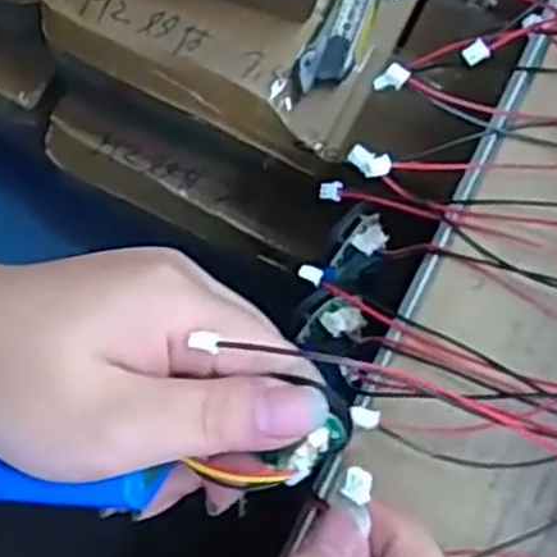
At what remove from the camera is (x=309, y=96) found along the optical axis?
0.616m

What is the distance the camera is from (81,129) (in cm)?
79.9

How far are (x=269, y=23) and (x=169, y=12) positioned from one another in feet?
0.233

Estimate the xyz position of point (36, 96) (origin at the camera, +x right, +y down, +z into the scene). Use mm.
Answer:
(-218, -164, 783)

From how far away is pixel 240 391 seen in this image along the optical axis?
256mm

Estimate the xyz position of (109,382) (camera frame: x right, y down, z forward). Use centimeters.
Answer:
(-4.8, 2.9, 25.4)

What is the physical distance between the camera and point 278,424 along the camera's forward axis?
259 mm

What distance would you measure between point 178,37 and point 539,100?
330 millimetres

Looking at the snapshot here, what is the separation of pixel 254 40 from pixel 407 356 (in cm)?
35.7

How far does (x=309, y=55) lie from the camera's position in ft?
1.988

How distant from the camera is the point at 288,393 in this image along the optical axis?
25.7cm

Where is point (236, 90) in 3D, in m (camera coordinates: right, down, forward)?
(-0.030, -0.131, 0.613)

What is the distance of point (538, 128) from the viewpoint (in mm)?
342

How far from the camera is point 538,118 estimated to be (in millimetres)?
341

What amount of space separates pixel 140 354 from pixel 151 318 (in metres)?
0.011

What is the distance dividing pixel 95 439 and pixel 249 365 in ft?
0.161

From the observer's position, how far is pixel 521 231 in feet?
1.085
